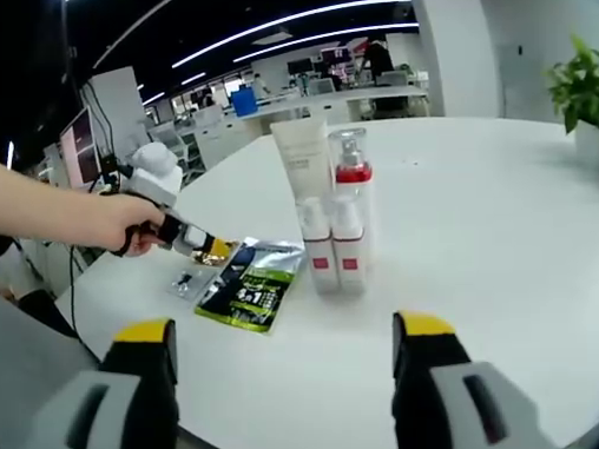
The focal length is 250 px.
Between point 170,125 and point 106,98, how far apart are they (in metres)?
1.77

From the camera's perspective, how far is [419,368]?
6.4 centimetres

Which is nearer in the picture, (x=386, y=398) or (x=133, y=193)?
(x=386, y=398)

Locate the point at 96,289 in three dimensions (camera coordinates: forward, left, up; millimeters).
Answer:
(366, 411, -142)

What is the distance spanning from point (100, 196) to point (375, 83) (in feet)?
11.88

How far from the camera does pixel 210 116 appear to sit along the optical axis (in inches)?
109.15

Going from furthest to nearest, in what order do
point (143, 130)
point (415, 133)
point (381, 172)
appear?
point (143, 130) → point (415, 133) → point (381, 172)

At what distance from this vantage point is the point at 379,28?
13.245 feet

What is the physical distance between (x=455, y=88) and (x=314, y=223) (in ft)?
8.76

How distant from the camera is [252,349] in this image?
234mm

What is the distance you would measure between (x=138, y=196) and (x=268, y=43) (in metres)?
5.65

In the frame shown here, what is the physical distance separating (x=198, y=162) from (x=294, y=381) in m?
3.58

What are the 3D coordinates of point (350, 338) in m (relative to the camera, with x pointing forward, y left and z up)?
(0.224, -0.052, -0.114)

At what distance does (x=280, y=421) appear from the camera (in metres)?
0.16

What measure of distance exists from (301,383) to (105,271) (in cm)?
48.5

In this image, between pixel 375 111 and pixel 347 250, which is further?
pixel 375 111

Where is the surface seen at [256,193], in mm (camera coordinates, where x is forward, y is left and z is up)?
(578, 102, 73)

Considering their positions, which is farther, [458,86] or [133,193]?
[458,86]

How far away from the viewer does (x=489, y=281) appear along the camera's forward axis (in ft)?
0.73

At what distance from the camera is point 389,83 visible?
2.81 metres

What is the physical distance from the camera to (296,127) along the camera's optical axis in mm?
239

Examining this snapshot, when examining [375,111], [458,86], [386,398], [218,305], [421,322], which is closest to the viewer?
[421,322]

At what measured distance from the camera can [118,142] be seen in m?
3.31
